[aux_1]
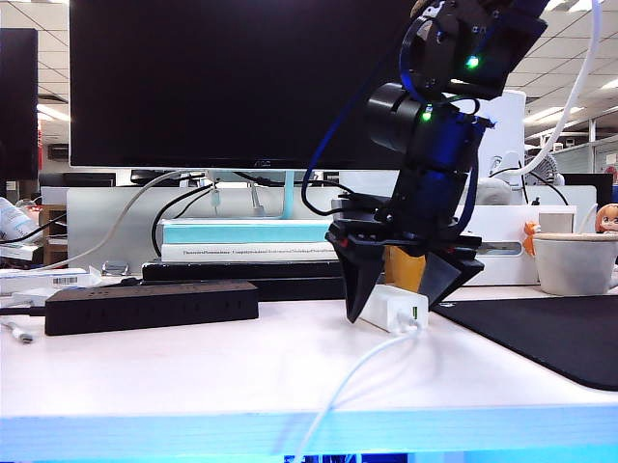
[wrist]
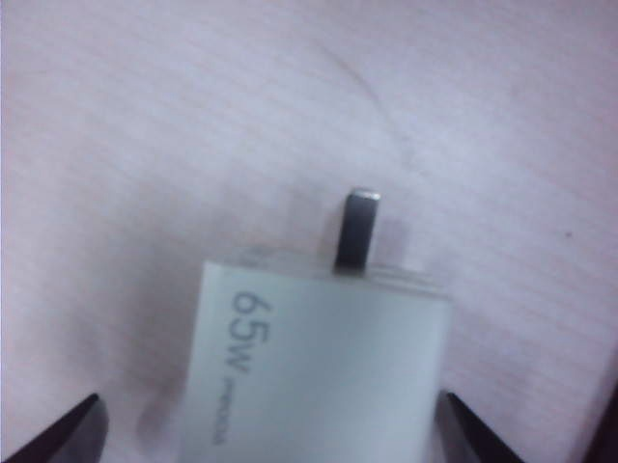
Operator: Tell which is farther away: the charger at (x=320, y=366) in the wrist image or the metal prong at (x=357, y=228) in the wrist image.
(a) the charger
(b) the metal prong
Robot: (b) the metal prong
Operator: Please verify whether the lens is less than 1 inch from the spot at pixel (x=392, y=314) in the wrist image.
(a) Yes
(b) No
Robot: (b) No
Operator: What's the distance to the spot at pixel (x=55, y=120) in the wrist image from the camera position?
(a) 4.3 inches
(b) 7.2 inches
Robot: (a) 4.3 inches
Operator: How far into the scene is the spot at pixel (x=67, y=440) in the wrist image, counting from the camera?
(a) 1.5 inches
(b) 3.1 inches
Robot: (b) 3.1 inches
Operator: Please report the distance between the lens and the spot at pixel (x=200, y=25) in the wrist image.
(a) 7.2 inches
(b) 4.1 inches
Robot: (b) 4.1 inches
